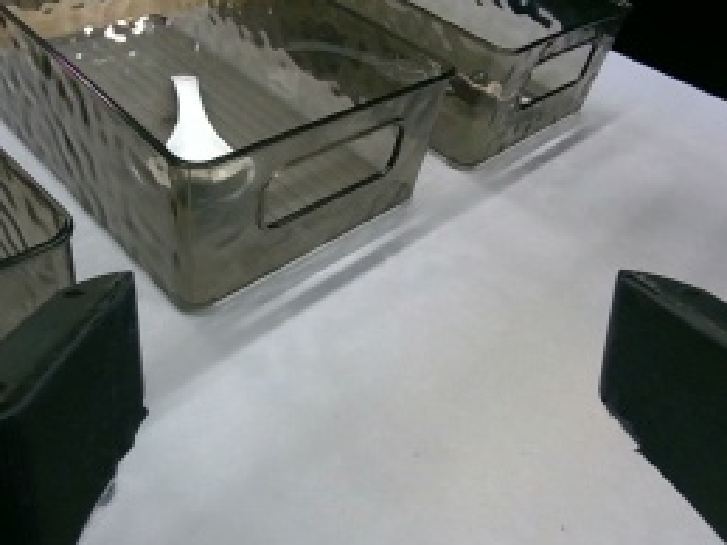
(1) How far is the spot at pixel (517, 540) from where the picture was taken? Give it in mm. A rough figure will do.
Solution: 211 millimetres
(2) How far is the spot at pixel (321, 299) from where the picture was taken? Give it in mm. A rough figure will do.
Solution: 272 millimetres
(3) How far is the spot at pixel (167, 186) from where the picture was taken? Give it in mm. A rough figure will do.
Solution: 210 millimetres
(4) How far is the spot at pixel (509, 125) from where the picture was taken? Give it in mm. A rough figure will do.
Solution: 369 millimetres
